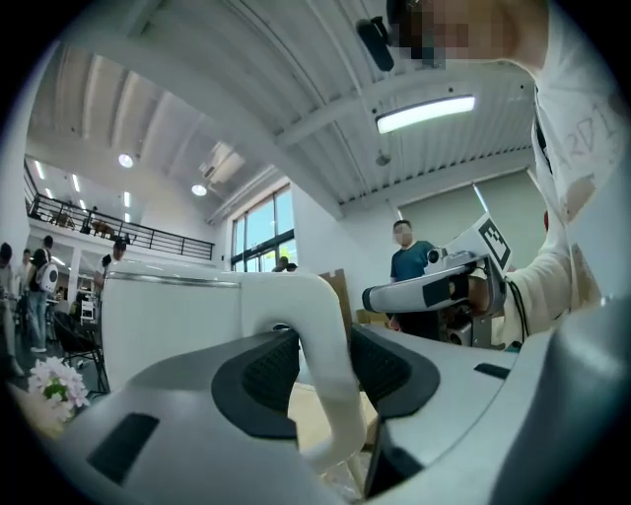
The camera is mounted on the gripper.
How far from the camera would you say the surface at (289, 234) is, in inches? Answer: About 156.7 in
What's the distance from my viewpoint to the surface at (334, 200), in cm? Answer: About 285.2 cm
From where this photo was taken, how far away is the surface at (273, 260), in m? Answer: About 4.198 m
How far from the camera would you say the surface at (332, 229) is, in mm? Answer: About 3232 mm
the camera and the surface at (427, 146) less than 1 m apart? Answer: No
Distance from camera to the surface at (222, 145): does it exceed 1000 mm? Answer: Yes
